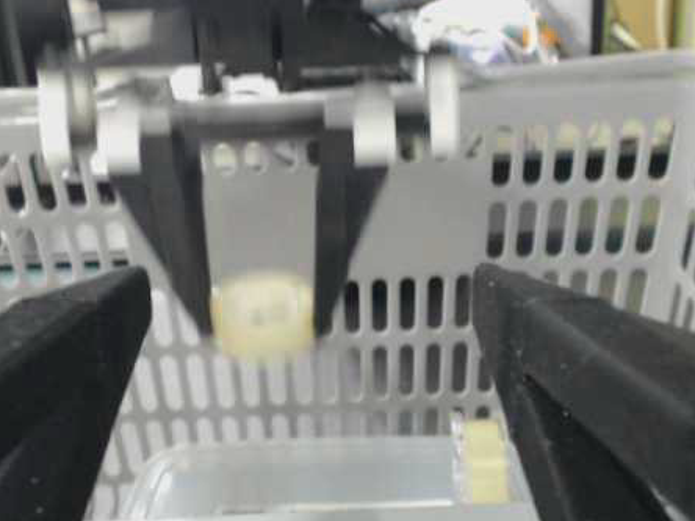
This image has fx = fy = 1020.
what depth is the spot at pixel (550, 415) at
(Unit: inches) Answer: The camera is separated from the spot at pixel (550, 415) by 5.2 inches.
Estimate depth: the spot at pixel (166, 230). (Unit: inches) Answer: Looking through the camera, the spot at pixel (166, 230) is about 11.4 inches away.
How far is the spot at pixel (583, 410) from where the picture was taken, in inches? Answer: The distance from the camera to the spot at pixel (583, 410) is 4.4 inches.
How far away does the spot at pixel (558, 460) sit from the point where this was shot, in inches? Answer: From the lens, the spot at pixel (558, 460) is about 5.0 inches away.
